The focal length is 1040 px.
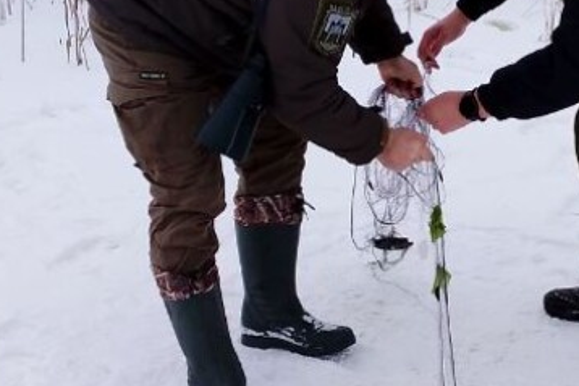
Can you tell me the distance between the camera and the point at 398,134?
8.25 ft

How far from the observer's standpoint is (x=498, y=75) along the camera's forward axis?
244 centimetres

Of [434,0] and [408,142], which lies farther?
[434,0]

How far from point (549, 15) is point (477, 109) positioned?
14.6 feet

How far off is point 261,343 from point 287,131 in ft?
2.20

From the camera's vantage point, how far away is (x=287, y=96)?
92.4 inches

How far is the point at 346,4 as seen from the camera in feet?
7.45

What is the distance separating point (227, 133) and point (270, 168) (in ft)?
2.01

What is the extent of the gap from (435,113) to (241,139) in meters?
0.52

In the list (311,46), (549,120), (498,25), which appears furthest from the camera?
(498,25)

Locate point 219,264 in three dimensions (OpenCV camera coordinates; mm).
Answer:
(-244, 250, 3692)

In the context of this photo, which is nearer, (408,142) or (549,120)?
(408,142)

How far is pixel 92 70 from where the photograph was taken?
5959 mm

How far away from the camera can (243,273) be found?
3.15 metres

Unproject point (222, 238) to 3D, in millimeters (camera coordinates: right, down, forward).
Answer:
(-245, 168, 3899)

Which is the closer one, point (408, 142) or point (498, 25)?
point (408, 142)

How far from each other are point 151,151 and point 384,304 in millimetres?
1136

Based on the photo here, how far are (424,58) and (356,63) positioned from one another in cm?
297

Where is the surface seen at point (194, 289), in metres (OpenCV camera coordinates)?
(-0.24, 0.25, 2.68)

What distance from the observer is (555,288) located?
340cm

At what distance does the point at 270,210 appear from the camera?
3.03 meters

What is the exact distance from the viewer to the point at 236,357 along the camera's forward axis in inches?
110

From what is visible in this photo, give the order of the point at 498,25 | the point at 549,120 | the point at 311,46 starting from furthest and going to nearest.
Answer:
the point at 498,25 → the point at 549,120 → the point at 311,46
